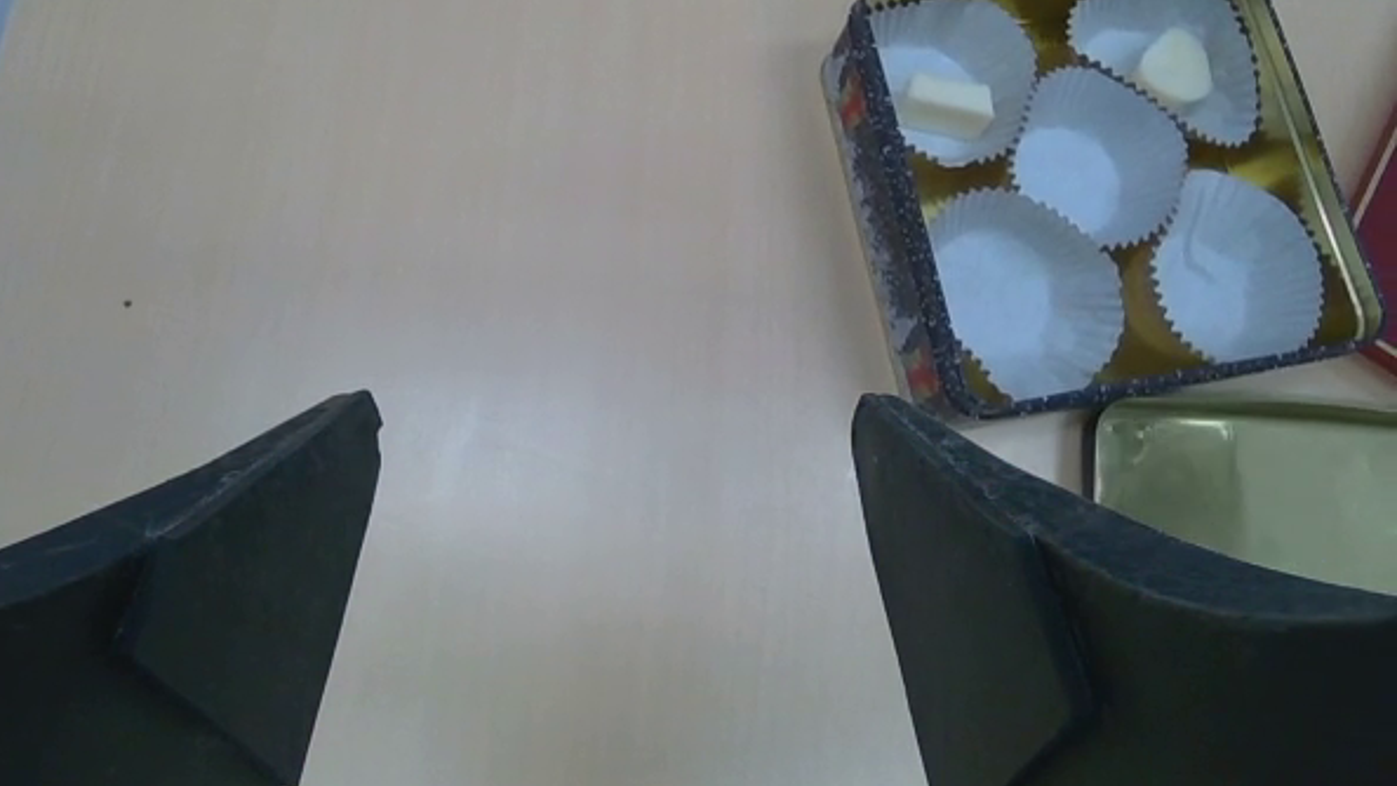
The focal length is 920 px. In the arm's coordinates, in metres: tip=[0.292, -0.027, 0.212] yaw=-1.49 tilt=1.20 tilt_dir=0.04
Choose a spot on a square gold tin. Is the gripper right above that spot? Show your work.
Square gold tin: at (897, 191)
Where the gripper would land: (590, 521)
Error right in the picture ≈ 0.111 m
Error up in the picture ≈ 0.113 m
Picture right, in the arm's axes = (cos(yaw), sin(yaw)) = (cos(-1.49), sin(-1.49)) = (0.081, -0.997)
Picture up, in the arm's axes = (-sin(yaw), cos(yaw)) = (0.997, 0.081)
Move = error right × picture right + error up × picture up = 0.111 × (0.081, -0.997) + 0.113 × (0.997, 0.081) = (0.122, -0.102) m
Target = tip + move = (0.292, -0.027) + (0.122, -0.102) = (0.414, -0.129) m
Distance to move = √(0.122² + (-0.102)²) = 0.159 m
Lined up (within 0.02 m)? 0.159 ≥ 0.02, so no
